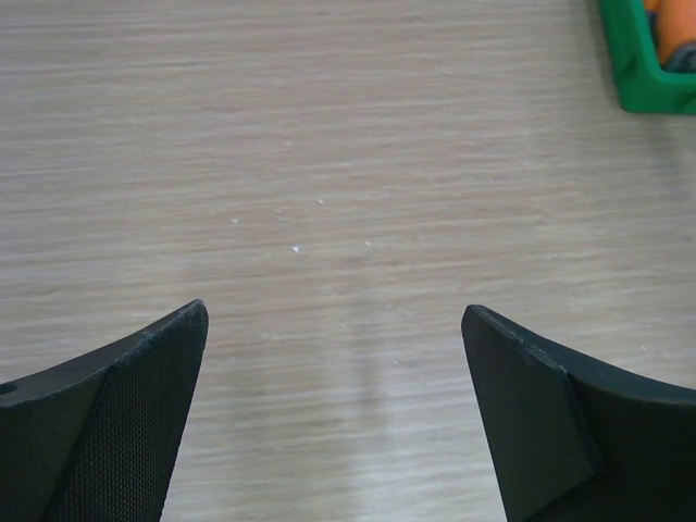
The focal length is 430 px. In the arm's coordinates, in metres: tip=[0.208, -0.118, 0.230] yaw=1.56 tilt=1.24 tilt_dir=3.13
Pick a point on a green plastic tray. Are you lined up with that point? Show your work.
Green plastic tray: at (648, 89)
Where the gripper would land if lowered straight down: (334, 378)
Gap right in the picture ~ 0.304 m
Gap up in the picture ~ 0.269 m
Picture right, in the arm's axes = (cos(yaw), sin(yaw)) = (cos(1.56), sin(1.56)) = (0.011, 1.000)
Picture up, in the arm's axes = (-sin(yaw), cos(yaw)) = (-1.000, 0.011)
Move = gap right * picture right + gap up * picture up = 0.304 * (0.011, 1.000) + 0.269 * (-1.000, 0.011) = (-0.266, 0.307) m
Target = tip + move = (0.208, -0.118) + (-0.266, 0.307) = (-0.058, 0.189) m
Length of the move = sqrt((-0.266)**2 + 0.307**2) = 0.406 m
Lined up (within 0.02 m)? 0.406 >= 0.02, so no
